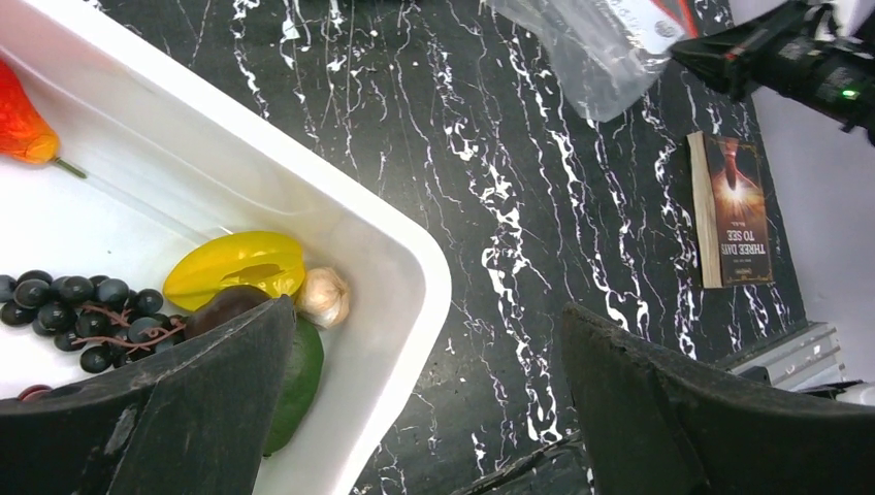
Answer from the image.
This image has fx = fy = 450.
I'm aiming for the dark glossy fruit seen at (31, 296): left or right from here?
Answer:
left
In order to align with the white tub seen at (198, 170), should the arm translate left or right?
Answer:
left
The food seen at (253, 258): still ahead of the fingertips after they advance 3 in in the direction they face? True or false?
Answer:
true
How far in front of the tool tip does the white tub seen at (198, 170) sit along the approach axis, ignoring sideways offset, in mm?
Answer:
160
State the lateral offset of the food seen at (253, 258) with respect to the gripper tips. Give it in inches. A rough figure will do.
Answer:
5 left
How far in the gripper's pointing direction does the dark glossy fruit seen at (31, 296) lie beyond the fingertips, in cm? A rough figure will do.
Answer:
7
